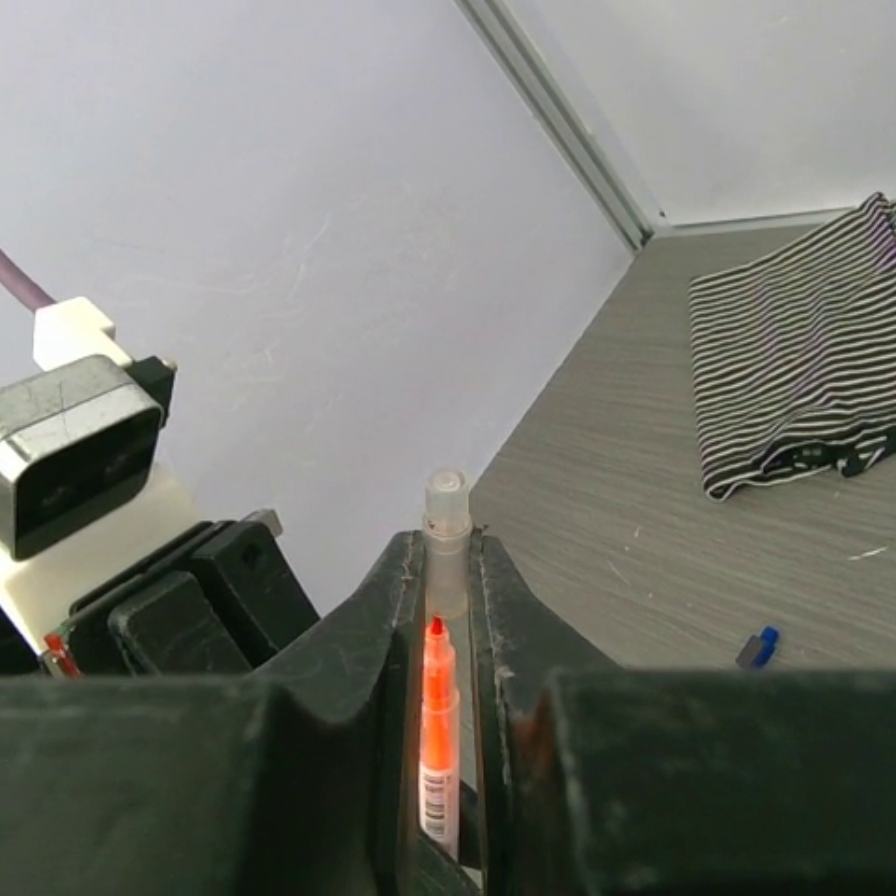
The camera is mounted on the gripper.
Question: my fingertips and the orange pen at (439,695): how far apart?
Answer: ~3.8 cm

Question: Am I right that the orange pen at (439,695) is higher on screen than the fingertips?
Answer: no

